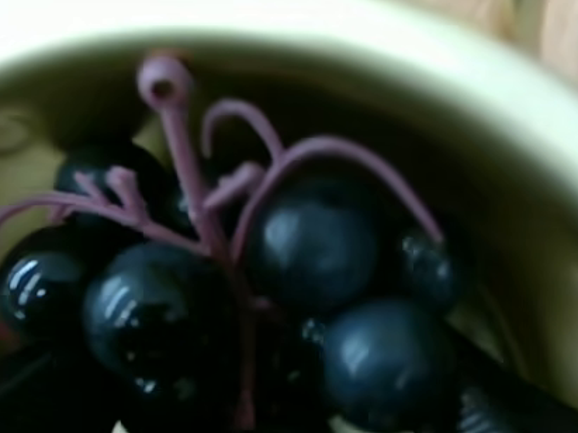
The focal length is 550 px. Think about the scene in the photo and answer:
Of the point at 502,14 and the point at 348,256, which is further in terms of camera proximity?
the point at 502,14

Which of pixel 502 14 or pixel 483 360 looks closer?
pixel 483 360

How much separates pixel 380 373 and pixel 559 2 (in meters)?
0.107

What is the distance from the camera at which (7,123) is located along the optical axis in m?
0.092

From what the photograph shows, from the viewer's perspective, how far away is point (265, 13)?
0.069 metres

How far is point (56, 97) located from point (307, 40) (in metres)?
0.043

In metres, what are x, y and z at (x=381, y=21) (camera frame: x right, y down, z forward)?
(0.012, -0.024, 0.066)

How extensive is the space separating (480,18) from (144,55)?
0.093 metres

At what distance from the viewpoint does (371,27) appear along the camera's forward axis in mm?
66

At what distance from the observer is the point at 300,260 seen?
0.079 meters

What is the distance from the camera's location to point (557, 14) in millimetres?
129

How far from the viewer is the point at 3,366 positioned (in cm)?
8.9

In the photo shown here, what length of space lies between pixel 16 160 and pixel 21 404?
4.1 centimetres

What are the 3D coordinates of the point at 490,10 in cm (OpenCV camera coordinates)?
(5.1, -5.2, 13.2)

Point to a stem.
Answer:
[190,176]

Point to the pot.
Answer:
(549, 127)

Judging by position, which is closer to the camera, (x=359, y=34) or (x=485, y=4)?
(x=359, y=34)

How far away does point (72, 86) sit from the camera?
0.278 feet

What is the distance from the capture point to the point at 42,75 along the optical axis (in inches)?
3.19

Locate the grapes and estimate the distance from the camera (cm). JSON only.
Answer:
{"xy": [297, 269], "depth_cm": 8.0}
